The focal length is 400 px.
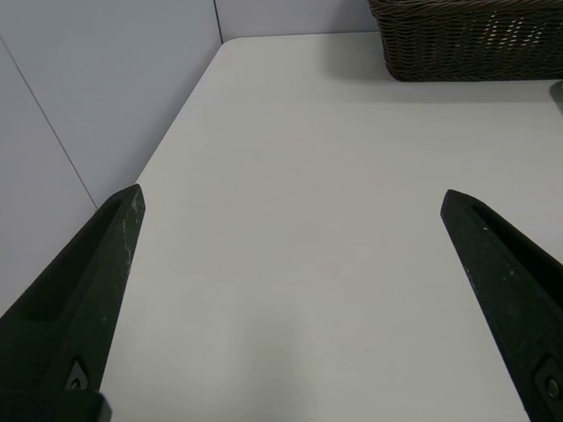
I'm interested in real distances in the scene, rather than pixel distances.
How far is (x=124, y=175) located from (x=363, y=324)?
28.1 centimetres

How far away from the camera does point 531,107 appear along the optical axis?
1.406ft

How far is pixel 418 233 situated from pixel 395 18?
0.761ft

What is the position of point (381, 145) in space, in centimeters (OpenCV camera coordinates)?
(9.8, -6.4, 40.5)

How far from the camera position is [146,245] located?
33.8 cm

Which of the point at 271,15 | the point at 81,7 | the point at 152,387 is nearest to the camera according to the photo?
the point at 152,387

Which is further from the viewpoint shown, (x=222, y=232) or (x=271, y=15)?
(x=271, y=15)

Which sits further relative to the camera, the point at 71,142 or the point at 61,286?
the point at 71,142

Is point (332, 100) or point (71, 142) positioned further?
point (332, 100)

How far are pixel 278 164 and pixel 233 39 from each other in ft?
1.126

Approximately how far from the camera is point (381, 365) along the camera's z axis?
9.80 inches

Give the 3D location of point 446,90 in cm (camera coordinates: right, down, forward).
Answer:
(18.7, -13.8, 46.7)

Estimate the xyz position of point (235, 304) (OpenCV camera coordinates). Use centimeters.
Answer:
(-3.3, 6.7, 28.9)

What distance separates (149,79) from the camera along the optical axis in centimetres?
44.5

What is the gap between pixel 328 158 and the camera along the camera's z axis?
15.68 inches

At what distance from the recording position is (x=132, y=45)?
1.335ft

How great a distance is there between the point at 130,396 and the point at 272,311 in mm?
105

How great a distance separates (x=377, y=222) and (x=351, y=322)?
0.095 meters

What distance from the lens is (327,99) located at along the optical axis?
1.570 feet

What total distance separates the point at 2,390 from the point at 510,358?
10.0 centimetres

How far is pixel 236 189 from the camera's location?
0.379 metres

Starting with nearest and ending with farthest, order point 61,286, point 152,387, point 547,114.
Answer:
point 61,286 < point 152,387 < point 547,114

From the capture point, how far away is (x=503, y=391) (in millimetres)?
232
